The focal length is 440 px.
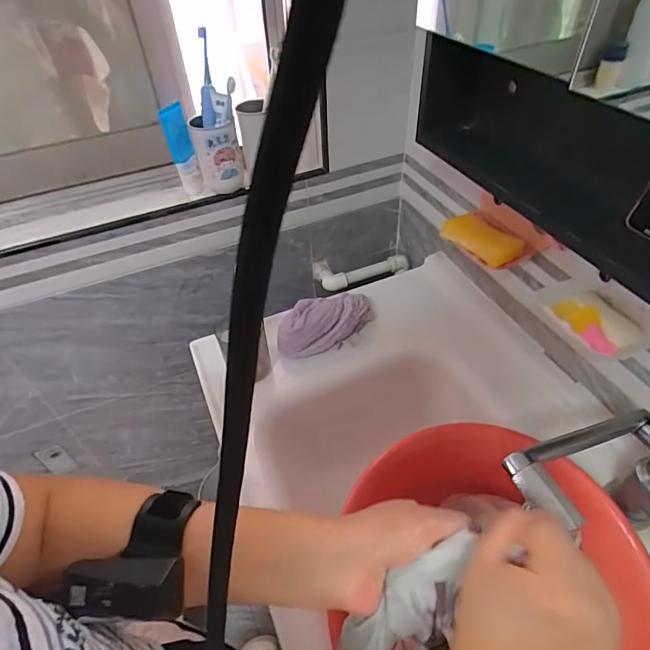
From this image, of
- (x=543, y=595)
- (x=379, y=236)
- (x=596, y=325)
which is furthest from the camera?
(x=379, y=236)

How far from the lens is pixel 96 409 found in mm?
1018

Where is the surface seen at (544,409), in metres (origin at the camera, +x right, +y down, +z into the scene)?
(0.328, 0.127, 0.659)

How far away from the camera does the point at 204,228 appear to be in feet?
2.85

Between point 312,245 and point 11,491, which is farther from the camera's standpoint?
point 312,245

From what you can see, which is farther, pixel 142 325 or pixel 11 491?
pixel 142 325

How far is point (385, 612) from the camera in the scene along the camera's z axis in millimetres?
301

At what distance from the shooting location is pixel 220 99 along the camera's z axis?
791 mm

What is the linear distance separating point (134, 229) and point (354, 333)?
0.45 metres

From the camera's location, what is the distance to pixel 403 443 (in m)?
0.56

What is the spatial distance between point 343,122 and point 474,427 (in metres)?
0.68

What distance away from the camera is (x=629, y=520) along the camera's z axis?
51.6cm

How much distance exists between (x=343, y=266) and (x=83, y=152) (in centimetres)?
59.8

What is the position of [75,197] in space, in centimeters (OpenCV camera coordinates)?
(-47.8, -24.5, 84.5)

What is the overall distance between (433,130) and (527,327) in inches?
13.49

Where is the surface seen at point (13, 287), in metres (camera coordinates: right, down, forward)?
(-0.540, -0.065, 0.765)

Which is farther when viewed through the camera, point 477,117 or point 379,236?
point 379,236

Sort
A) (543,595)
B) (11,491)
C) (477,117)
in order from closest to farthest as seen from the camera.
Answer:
(543,595) < (11,491) < (477,117)

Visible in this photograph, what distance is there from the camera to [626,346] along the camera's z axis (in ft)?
1.69

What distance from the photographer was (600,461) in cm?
57.9

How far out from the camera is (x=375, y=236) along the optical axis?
3.486 ft

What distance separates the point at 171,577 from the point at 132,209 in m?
0.72

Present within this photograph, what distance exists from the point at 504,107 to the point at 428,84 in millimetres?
124
